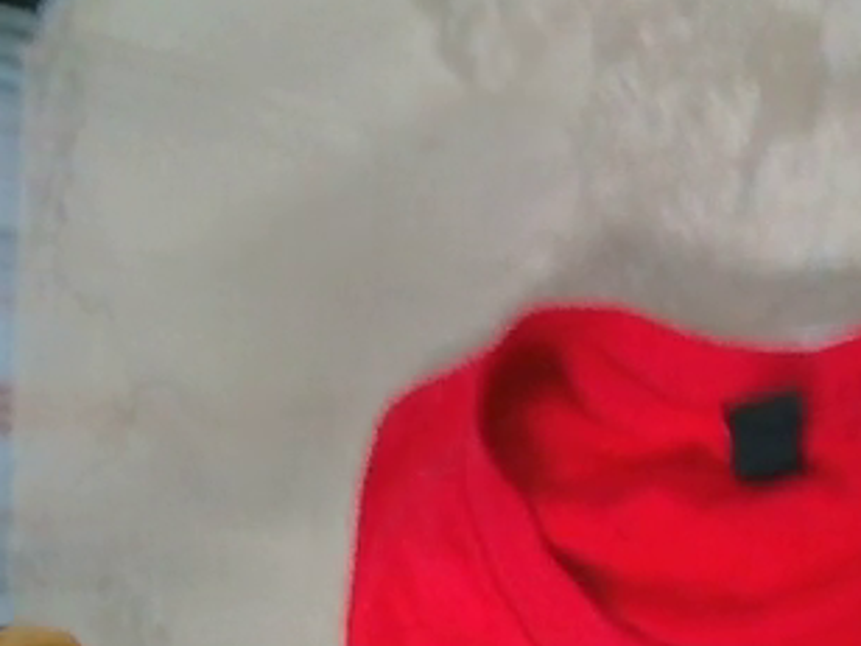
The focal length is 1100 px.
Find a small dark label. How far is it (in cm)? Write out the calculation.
Pixel: (767, 434)
Edge pixels: (767, 392), (767, 485)
Apparent span = 485 − 392 = 93 px
True span ≈ 1.7 cm
Distance from the camera = focal length × true span ÷ apparent span = 1100 × 1.7 ÷ 93 = 20.1 cm
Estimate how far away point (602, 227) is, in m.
0.285
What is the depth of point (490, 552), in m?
0.250
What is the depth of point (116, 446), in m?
0.540
